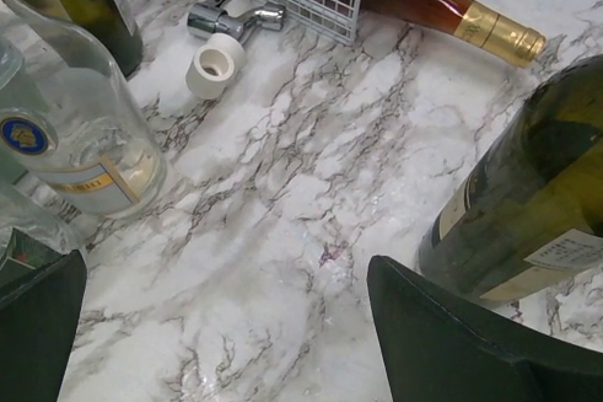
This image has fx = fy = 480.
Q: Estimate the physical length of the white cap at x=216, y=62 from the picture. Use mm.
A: 59 mm
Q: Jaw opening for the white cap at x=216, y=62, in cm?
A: 3.7 cm
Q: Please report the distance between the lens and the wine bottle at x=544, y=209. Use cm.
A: 19.2 cm
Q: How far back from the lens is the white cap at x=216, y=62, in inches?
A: 15.7 in
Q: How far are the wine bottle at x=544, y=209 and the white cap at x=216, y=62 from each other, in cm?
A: 27.9 cm
